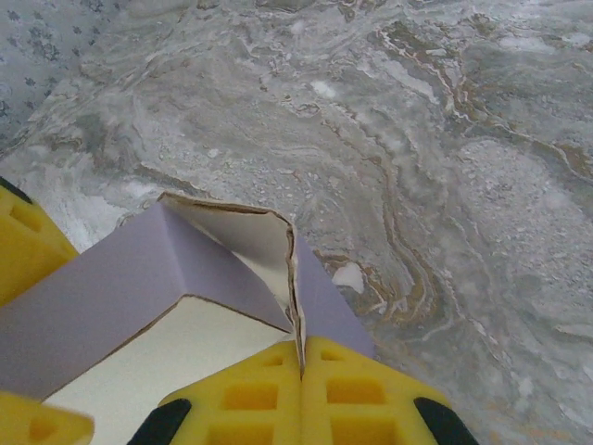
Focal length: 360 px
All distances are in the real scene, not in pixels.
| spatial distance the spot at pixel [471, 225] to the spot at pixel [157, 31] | 0.49 metres |
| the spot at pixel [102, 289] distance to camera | 0.10 metres |
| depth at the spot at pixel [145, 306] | 0.09 metres |
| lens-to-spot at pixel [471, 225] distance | 0.22 metres |
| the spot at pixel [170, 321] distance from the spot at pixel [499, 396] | 0.16 metres |
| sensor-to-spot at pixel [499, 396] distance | 0.17 metres |
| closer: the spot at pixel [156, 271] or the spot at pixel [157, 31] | the spot at pixel [156, 271] |
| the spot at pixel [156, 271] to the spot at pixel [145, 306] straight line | 0.01 metres |
